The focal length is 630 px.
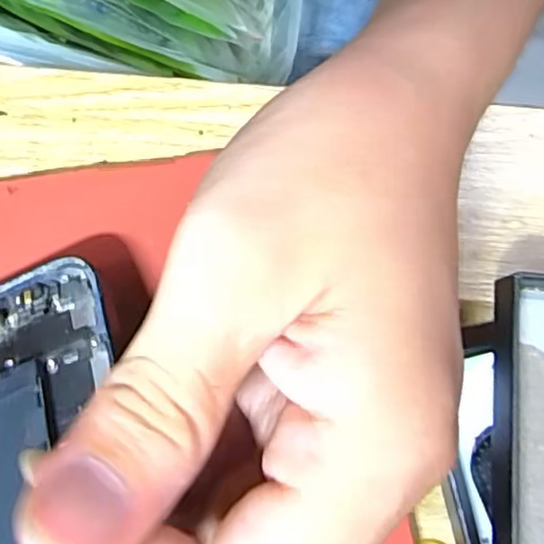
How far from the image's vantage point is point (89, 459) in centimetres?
10.9

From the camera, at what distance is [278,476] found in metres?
0.114

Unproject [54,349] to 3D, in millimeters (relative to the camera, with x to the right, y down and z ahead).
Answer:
(-56, 18, 164)

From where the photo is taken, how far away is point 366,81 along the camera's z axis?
0.129 m

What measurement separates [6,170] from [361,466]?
14.4 cm

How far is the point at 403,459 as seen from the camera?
4.20 inches

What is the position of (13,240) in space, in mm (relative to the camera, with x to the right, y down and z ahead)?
(-76, -11, 183)

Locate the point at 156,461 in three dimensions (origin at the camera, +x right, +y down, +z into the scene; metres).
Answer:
(-0.020, 0.030, 0.111)

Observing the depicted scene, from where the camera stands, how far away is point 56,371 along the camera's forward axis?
16.4 cm

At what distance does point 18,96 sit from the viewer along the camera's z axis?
0.633 feet

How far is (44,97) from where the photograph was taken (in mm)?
193

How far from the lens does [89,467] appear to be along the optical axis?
4.25 inches

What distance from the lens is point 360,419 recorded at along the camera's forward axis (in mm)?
106

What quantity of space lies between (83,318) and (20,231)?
0.125 ft
